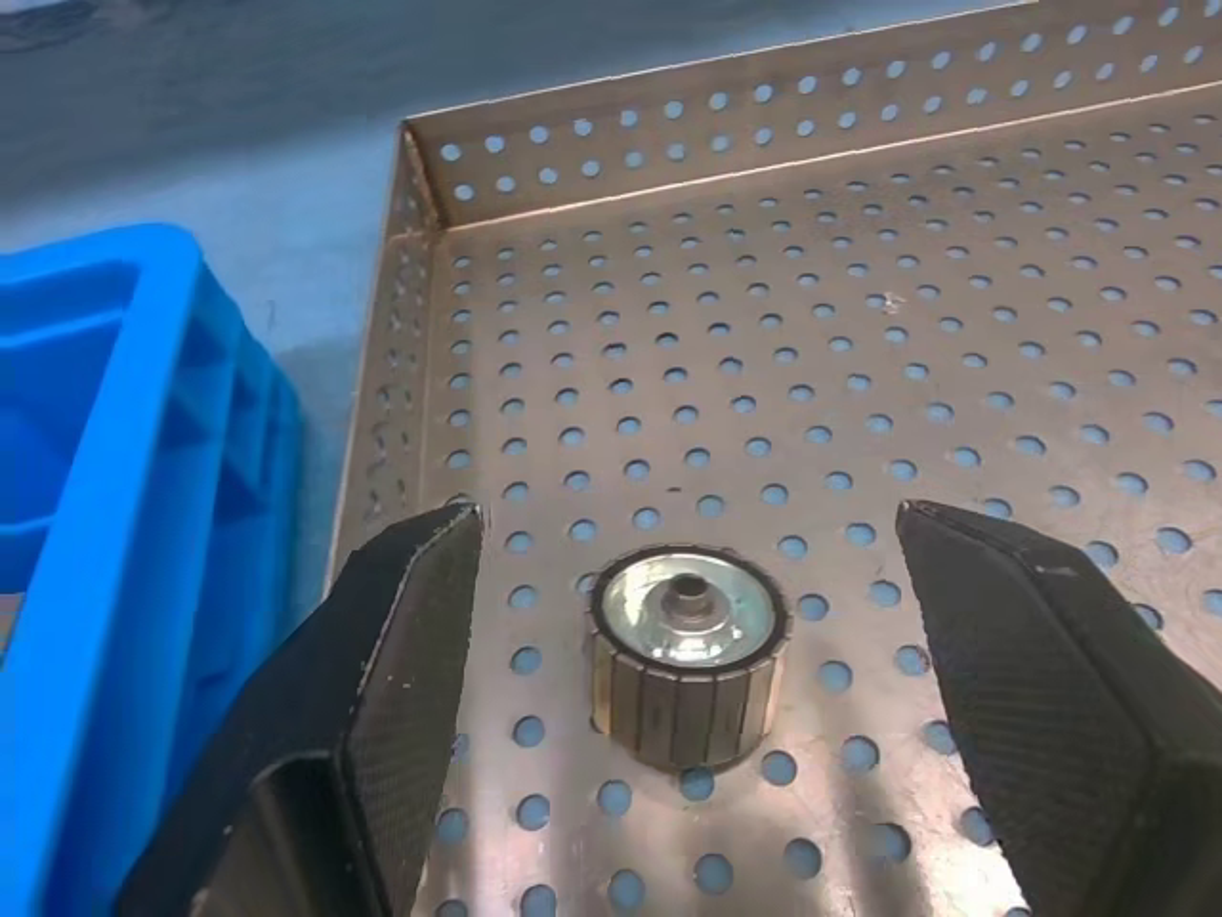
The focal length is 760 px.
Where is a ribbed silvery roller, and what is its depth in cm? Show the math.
Position in the image: (690, 625)
Edges: (690, 547), (690, 765)
Size in the image = 765 - 547 = 218 px
Physical size ~ 3.9 cm
Distance from the camera = focal length * physical size / size in the image = 760 * 3.9 / 218 = 13.6 cm
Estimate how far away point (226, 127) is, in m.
0.340
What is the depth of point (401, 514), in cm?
17.2
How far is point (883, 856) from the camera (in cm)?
12.2
